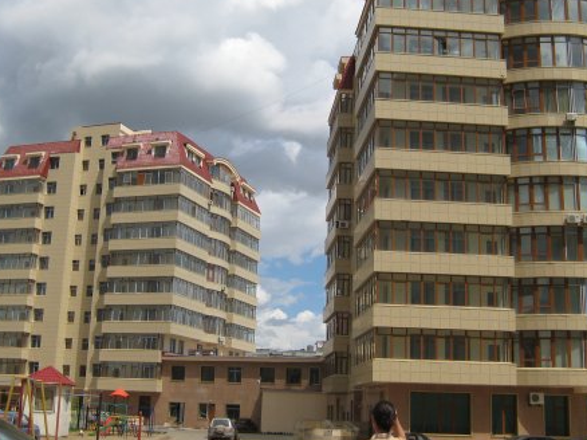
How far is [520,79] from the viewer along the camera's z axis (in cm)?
4737

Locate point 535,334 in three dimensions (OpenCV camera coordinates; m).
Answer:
(12.73, 6.02, 44.87)

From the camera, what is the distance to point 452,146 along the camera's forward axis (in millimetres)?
46372

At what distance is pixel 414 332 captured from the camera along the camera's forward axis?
4420 cm

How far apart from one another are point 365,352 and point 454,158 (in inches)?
467

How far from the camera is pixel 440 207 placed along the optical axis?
45283mm

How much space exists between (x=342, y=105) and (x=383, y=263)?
18080 mm

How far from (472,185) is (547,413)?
12.7 metres

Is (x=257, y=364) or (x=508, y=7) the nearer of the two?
(x=508, y=7)

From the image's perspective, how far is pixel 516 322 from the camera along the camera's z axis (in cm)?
4503

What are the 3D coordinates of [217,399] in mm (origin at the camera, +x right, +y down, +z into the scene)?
(-6713, 15845, 75254)

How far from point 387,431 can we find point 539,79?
42992 mm

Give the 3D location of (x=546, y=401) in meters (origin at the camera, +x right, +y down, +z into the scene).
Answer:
(13.43, 9.65, 45.44)

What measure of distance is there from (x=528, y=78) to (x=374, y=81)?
8567 millimetres

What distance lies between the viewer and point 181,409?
76.0m

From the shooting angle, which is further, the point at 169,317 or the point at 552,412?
the point at 169,317

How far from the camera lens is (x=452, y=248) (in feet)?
148

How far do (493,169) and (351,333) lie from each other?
14792 mm

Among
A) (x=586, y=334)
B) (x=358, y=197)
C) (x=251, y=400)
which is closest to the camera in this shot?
(x=586, y=334)

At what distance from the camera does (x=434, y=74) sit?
1845 inches

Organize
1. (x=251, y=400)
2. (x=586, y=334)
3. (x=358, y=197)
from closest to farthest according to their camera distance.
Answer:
(x=586, y=334)
(x=358, y=197)
(x=251, y=400)

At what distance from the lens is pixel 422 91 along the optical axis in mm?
46771
